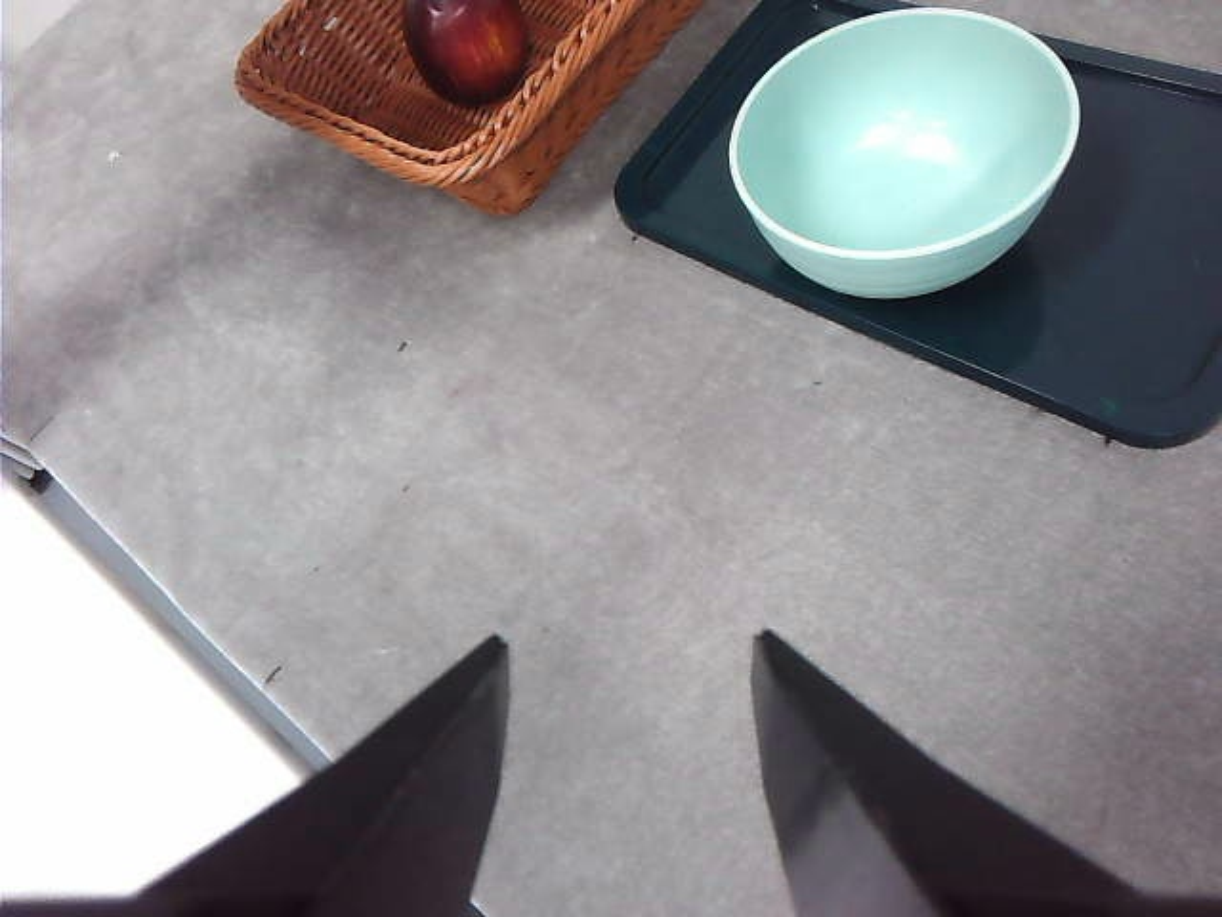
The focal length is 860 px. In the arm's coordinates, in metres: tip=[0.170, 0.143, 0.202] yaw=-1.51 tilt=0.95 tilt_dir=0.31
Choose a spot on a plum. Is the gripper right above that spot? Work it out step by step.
Plum: at (468, 42)
Going straight down, the gripper lands at: (810, 832)
Error right in the picture ≈ -0.122 m
Error up in the picture ≈ 0.351 m
Picture right, in the arm's axes = (cos(yaw), sin(yaw)) = (cos(-1.51), sin(-1.51)) = (0.061, -0.998)
Picture up, in the arm's axes = (-sin(yaw), cos(yaw)) = (0.998, 0.061)
Move = error right × picture right + error up × picture up = -0.122 × (0.061, -0.998) + 0.351 × (0.998, 0.061) = (0.343, 0.143) m
Target = tip + move = (0.170, 0.143) + (0.343, 0.143) = (0.513, 0.286) m
Distance to move = √(0.343² + 0.143²) = 0.372 m
Lined up (within 0.02 m)? 0.372 ≥ 0.02, so no
